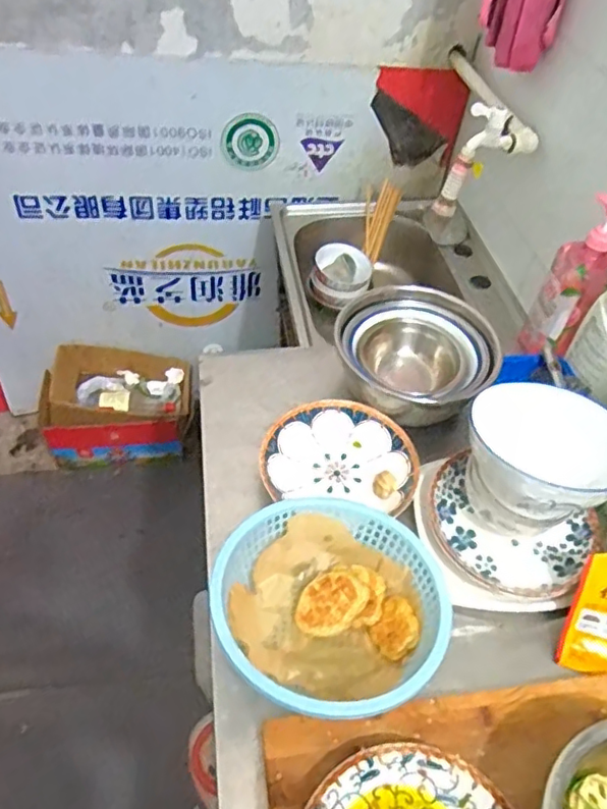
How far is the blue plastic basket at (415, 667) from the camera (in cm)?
62.9
